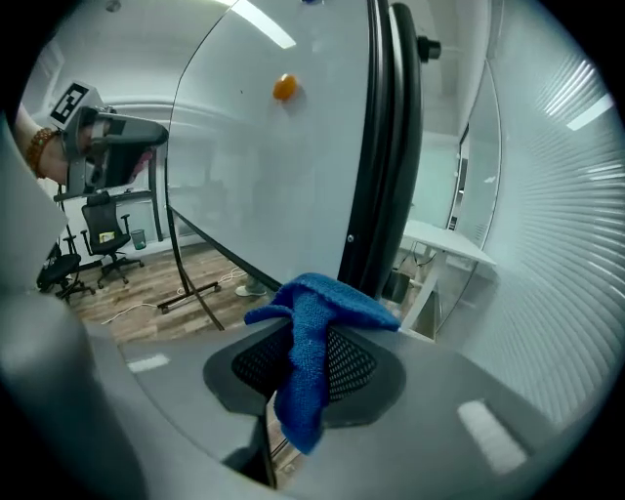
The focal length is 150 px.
Locate a blue cloth and estimate the distance from the camera (inches).
<317, 303>, 3.8 inches
